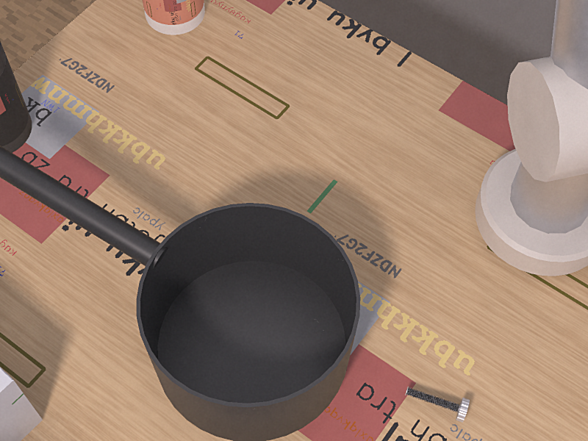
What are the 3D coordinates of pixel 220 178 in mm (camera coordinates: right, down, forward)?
(-69, -40, 862)

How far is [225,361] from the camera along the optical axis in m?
0.77

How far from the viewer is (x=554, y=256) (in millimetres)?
786

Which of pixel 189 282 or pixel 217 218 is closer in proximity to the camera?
pixel 217 218

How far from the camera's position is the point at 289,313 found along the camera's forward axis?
790 mm

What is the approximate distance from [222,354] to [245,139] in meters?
0.22

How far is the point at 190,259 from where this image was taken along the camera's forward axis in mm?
773

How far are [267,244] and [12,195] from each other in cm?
25.0

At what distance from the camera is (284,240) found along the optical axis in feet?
2.54

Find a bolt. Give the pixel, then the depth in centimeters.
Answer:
[442,403], 74.3 centimeters

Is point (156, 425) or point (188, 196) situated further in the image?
point (188, 196)

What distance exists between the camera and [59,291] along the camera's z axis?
0.80 meters

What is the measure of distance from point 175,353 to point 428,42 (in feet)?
2.48

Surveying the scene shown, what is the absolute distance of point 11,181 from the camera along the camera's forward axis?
2.389 feet

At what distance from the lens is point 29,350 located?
0.78 meters

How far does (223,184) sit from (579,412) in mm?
372

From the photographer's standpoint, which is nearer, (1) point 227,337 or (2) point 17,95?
(1) point 227,337

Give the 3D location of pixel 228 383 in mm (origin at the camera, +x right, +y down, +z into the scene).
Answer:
(-54, 134, 758)
